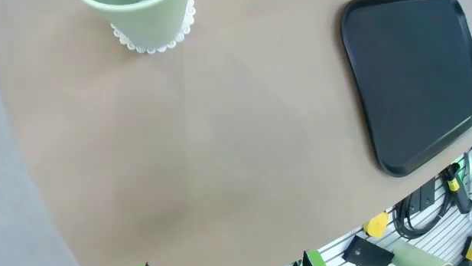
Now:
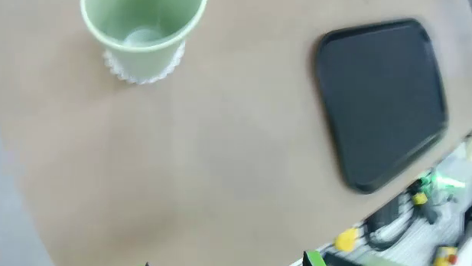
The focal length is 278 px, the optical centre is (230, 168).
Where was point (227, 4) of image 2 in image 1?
out of view
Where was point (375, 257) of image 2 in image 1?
[407, 244]
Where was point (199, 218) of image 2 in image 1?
[214, 197]
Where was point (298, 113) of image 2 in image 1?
[324, 86]
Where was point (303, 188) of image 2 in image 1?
[329, 167]
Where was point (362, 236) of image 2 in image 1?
[393, 221]
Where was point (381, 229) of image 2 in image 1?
[413, 215]
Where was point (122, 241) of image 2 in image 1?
[133, 220]
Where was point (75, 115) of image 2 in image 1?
[82, 90]
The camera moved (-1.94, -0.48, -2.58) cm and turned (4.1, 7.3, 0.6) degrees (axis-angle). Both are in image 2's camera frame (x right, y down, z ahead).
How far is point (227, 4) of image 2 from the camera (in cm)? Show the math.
Same point in image 1: out of view, so can't triangulate
Estimated depth ≈ 30.6 cm
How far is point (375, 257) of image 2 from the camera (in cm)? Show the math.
Same point in image 1: (407, 244)
Lens distortion: too large to triangulate
Estimated depth ≈ 64.5 cm
